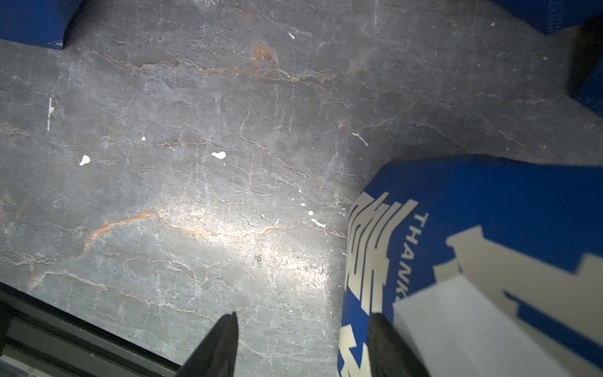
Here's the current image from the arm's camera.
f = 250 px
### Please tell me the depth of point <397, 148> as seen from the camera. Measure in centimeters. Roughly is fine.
I'd estimate 20 cm.

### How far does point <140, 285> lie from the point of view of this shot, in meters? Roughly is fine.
Approximately 0.23 m.

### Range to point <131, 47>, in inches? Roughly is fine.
I'd estimate 8 in.

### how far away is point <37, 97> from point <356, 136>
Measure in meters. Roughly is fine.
About 0.27 m, straight-line.

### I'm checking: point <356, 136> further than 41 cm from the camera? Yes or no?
no

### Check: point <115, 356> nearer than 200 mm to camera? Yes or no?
no

